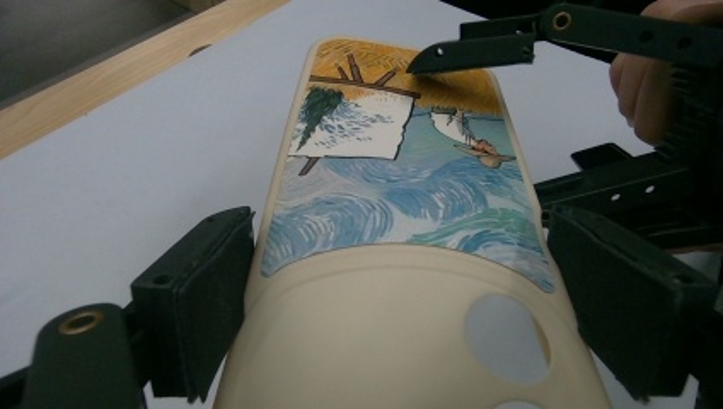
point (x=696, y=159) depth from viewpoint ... 120 millimeters
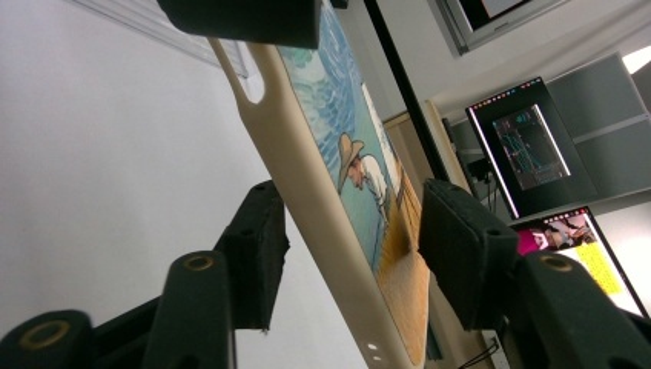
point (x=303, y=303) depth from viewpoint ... 312 millimeters
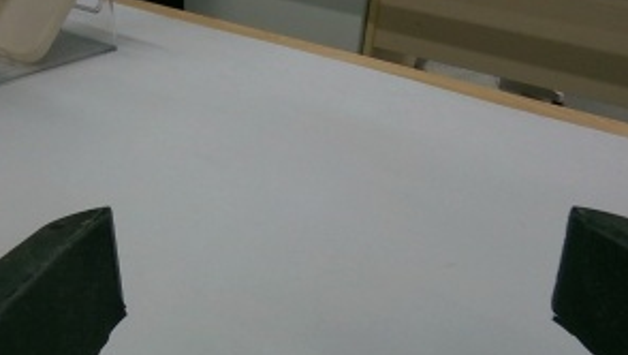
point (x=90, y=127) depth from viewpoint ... 302 millimeters
